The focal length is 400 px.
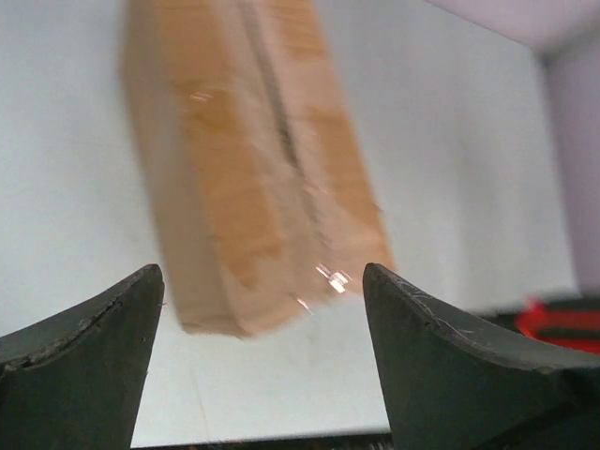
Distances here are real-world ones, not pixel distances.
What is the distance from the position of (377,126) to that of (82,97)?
0.401 m

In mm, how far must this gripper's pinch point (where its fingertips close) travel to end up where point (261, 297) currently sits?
102

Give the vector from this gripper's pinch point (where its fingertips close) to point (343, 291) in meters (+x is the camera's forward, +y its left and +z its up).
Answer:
(0.121, -0.042, -0.026)

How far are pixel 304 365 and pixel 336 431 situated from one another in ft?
0.285

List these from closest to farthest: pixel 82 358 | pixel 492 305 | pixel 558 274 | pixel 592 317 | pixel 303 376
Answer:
pixel 82 358, pixel 592 317, pixel 303 376, pixel 492 305, pixel 558 274

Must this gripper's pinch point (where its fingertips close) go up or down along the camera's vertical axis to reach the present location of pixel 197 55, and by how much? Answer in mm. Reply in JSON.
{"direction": "up", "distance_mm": 131}

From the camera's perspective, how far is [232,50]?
275 millimetres

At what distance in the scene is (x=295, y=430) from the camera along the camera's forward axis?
1.486 feet

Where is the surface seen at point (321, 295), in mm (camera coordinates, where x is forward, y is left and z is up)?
(261, -13, -46)

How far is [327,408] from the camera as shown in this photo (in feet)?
1.563

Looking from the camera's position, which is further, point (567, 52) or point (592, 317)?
point (567, 52)

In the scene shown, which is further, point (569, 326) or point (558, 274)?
point (558, 274)

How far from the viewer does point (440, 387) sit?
0.088 metres

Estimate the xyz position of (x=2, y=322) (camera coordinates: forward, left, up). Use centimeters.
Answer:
(34.5, 27.2, -8.9)

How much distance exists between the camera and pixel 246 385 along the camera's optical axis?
43.7 cm

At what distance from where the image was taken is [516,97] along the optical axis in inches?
31.33

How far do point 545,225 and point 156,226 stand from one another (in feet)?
2.204

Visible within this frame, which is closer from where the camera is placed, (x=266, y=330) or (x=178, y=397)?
(x=266, y=330)

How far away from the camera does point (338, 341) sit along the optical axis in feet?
1.649

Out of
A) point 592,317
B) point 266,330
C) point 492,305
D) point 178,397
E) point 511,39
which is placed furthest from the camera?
point 511,39

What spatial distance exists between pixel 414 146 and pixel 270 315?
472mm

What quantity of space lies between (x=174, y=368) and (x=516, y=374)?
0.401 metres

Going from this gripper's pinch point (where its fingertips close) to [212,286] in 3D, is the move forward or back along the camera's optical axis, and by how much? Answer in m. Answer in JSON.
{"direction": "forward", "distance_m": 0.116}

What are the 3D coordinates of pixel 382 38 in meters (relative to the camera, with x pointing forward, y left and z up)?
(0.662, -0.133, 0.301)

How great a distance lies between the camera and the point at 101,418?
0.300 ft

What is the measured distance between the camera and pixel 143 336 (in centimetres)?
12.3

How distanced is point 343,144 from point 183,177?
12.0 cm
